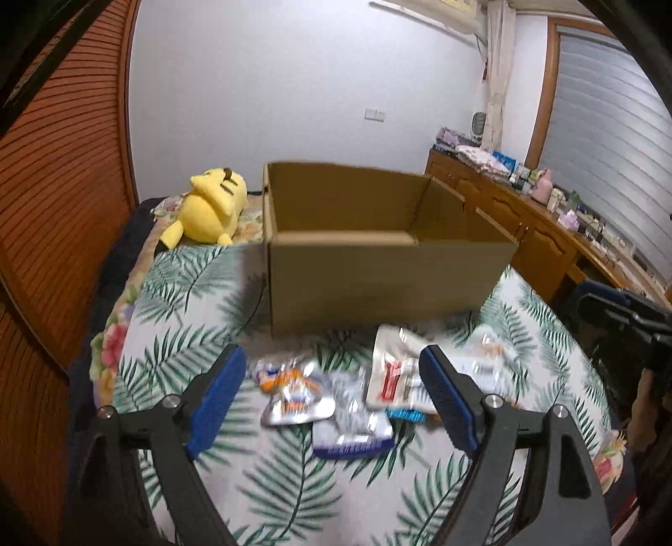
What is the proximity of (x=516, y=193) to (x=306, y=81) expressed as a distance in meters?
1.647

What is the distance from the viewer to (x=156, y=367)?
210mm

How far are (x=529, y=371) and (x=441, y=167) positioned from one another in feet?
6.817

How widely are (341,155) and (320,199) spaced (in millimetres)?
1717

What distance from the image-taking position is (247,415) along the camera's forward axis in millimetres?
198

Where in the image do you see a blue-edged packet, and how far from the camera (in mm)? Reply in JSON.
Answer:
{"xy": [355, 433], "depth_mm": 186}

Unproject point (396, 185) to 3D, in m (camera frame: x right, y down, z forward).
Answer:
(0.113, -0.168, 0.436)

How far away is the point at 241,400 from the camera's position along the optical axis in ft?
0.684

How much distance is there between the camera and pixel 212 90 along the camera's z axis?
1289 millimetres

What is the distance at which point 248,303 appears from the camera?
0.304 meters

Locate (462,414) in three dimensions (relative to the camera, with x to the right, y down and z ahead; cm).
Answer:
(4.2, 4.5, 6.9)

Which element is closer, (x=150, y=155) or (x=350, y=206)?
(x=350, y=206)

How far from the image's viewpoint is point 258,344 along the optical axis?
26.1 cm

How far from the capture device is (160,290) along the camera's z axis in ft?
0.962

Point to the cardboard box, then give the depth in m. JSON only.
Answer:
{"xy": [378, 269], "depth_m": 0.235}

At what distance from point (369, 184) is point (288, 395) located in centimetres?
35.9

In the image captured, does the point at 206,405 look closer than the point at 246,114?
Yes

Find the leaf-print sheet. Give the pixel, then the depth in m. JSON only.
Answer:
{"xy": [294, 496], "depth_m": 0.148}

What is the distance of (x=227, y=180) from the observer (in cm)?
90.1

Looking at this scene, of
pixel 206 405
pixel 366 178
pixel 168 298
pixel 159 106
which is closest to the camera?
pixel 206 405
